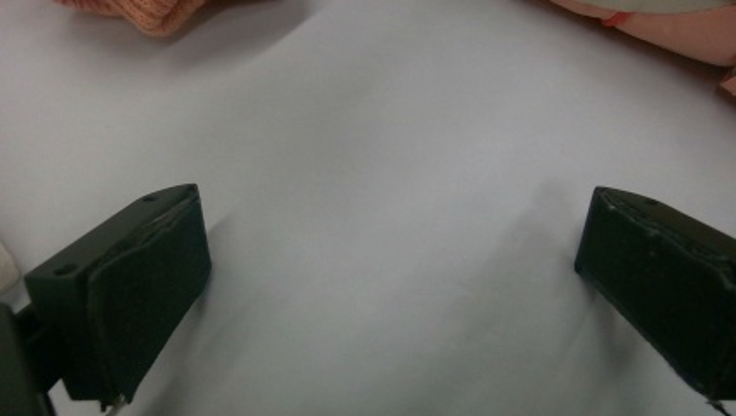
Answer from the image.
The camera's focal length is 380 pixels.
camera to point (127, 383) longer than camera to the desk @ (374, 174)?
No.
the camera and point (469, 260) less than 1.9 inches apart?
No.
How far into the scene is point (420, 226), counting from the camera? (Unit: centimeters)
10.4 centimeters.
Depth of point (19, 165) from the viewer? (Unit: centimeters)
10.7 centimeters.
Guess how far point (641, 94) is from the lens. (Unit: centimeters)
12.5 centimeters.
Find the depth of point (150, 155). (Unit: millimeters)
110 millimeters.
